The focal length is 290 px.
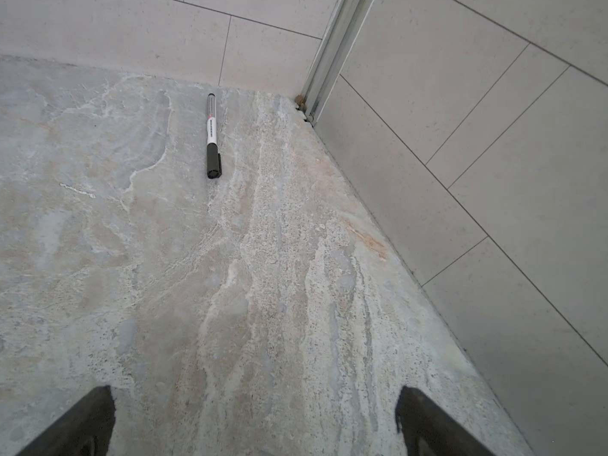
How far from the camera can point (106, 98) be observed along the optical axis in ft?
0.930

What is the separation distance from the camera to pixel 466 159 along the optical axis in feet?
1.021

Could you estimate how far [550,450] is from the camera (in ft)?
0.876

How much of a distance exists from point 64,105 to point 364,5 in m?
0.373

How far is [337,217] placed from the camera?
0.308 m

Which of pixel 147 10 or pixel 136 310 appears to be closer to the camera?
pixel 136 310

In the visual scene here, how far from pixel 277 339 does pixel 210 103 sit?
10.92 inches

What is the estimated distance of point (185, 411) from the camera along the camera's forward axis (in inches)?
5.71

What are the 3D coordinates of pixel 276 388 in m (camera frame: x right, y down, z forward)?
(-0.018, 0.092, 0.174)

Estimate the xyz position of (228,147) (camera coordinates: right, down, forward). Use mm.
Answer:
(-85, -82, 309)

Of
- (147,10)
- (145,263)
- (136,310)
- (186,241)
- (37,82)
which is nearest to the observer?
(136,310)

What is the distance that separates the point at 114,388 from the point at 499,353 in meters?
0.319

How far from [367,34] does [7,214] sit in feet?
1.399

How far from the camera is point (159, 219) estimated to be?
0.214 metres

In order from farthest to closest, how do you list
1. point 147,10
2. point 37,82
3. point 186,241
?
point 147,10
point 37,82
point 186,241

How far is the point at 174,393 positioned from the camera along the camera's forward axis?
14.8cm

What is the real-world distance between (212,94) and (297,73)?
14.5 cm

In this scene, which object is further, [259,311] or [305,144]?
[305,144]

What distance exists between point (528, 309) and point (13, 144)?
44.7 centimetres

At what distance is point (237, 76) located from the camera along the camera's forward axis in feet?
1.307

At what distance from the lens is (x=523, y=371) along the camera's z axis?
11.11 inches

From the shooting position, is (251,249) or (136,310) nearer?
(136,310)

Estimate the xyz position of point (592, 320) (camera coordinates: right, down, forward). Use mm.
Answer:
(207, 63, 249)
